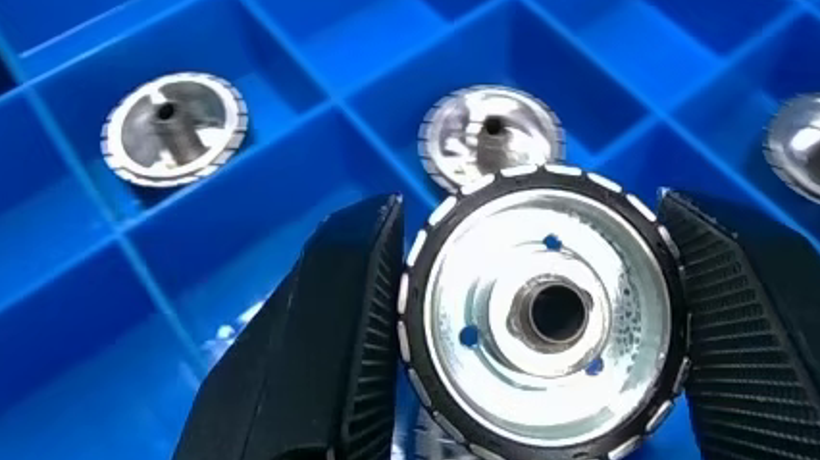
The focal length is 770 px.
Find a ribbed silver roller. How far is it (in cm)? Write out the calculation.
Location: (482, 129)
Endpoints: (420, 150), (554, 112)
Size in pixels = √((554 - 420)² + (150 - 112)²) = 139 px
True size ≈ 3.5 cm
Distance from the camera = focal length · true size / size in pixels = 770 · 3.5 / 139 = 19.4 cm
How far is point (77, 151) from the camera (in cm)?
19.1
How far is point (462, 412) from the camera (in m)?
0.088
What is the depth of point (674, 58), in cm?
22.4
